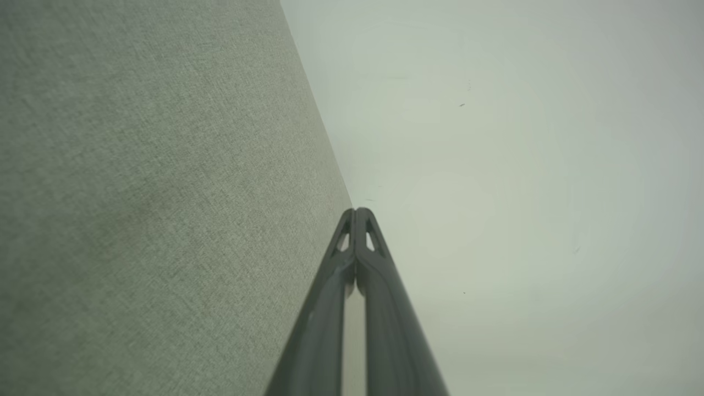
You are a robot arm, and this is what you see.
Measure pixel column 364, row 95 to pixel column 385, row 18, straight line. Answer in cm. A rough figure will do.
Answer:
Around 12 cm
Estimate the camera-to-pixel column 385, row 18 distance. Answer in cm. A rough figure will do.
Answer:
Around 42 cm
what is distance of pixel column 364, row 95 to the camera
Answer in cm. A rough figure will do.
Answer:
Around 47 cm
